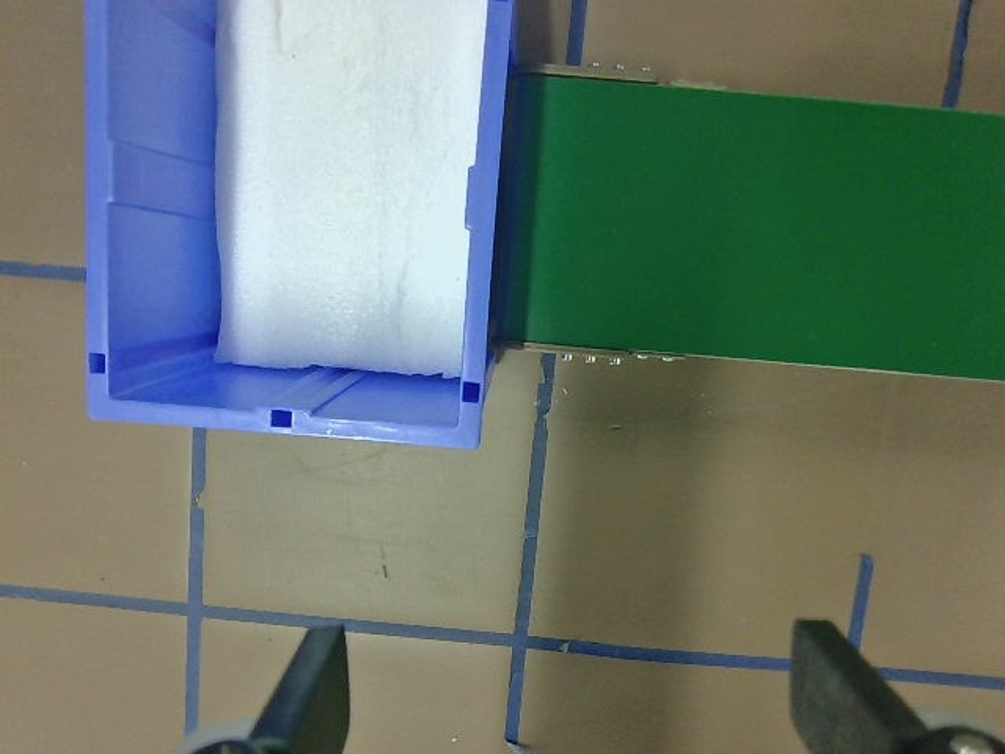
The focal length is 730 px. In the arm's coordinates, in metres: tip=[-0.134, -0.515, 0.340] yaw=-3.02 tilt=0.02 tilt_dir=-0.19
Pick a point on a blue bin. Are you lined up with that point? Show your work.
Blue bin: at (154, 373)
Going straight down, the gripper lands at: (537, 408)
Error right in the picture ≈ -0.216 m
Error up in the picture ≈ 0.039 m
Picture right, in the arm's axes = (cos(yaw), sin(yaw)) = (cos(-3.02), sin(-3.02)) = (-0.993, -0.121)
Picture up, in the arm's axes = (-sin(yaw), cos(yaw)) = (0.121, -0.993)
Move = error right · picture right + error up · picture up = -0.216 · (-0.993, -0.121) + 0.039 · (0.121, -0.993) = (0.219, -0.013) m
Target = tip + move = (-0.134, -0.515) + (0.219, -0.013) = (0.085, -0.528) m
Distance to move = √(0.219² + (-0.013)²) = 0.219 m
Lined up (within 0.02 m)? 0.219 ≥ 0.02, so no
